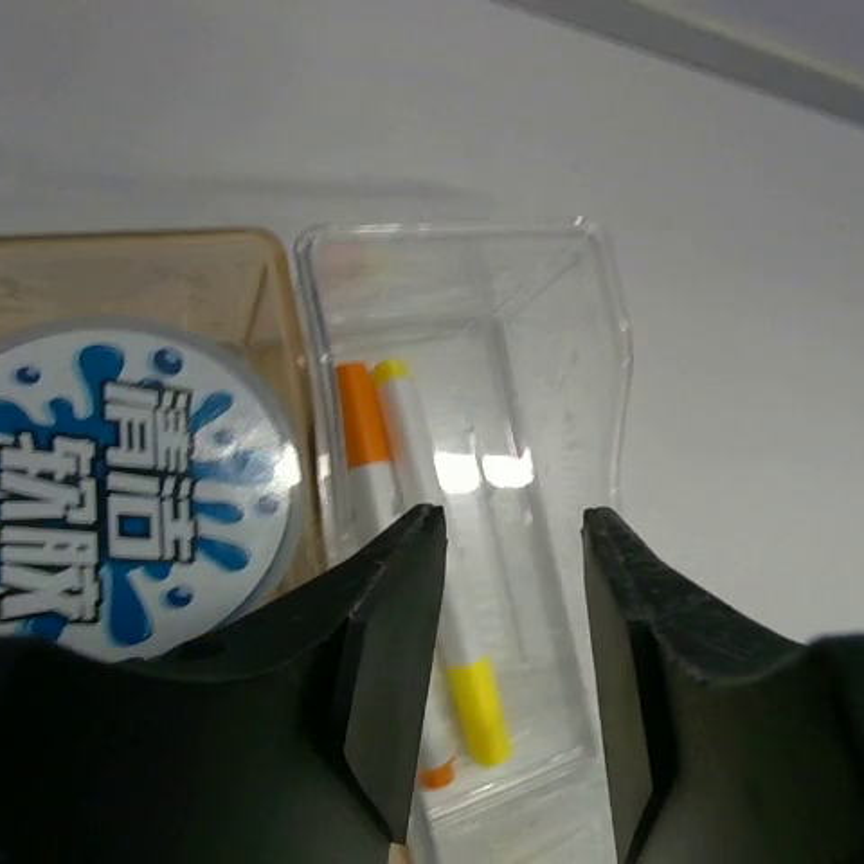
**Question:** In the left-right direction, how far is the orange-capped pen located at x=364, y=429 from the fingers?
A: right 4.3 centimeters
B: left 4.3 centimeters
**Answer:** B: left 4.3 centimeters

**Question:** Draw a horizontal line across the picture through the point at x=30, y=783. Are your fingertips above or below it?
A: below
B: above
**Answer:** B: above

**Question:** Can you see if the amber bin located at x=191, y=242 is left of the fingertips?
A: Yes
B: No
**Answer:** A: Yes

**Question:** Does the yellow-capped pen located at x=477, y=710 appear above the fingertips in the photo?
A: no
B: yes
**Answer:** A: no

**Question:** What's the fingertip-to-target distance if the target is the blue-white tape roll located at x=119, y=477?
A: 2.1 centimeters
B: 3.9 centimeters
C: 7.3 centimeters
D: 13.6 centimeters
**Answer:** C: 7.3 centimeters

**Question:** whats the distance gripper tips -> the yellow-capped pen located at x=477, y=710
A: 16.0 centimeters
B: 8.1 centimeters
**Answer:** B: 8.1 centimeters

